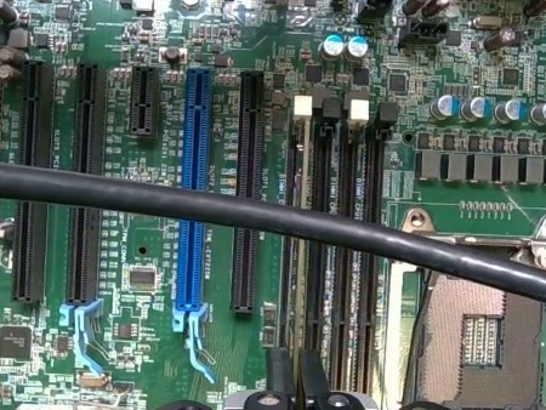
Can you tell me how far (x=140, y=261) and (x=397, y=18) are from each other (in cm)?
14.0

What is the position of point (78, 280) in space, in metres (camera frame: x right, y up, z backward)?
(-0.073, -0.028, -0.177)

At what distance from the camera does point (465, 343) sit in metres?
0.195

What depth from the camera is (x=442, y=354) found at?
0.193 meters

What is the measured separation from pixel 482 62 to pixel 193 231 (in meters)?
0.133

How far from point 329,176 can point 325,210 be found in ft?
0.044

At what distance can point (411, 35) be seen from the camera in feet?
0.599

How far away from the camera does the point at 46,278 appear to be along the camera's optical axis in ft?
0.599

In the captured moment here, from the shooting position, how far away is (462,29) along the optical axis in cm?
19.1

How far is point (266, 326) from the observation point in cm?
19.0

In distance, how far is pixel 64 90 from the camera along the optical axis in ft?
0.593

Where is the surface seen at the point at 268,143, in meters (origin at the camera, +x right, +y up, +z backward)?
(-0.002, 0.024, -0.187)

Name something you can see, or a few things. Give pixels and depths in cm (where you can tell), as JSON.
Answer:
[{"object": "ram", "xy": [291, 251], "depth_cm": 18.9}, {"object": "thick black cable", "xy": [112, 183]}, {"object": "bare processor socket", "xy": [488, 335], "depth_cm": 19.6}]

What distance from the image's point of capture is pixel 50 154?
0.180 metres

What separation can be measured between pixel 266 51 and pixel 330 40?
0.084 feet
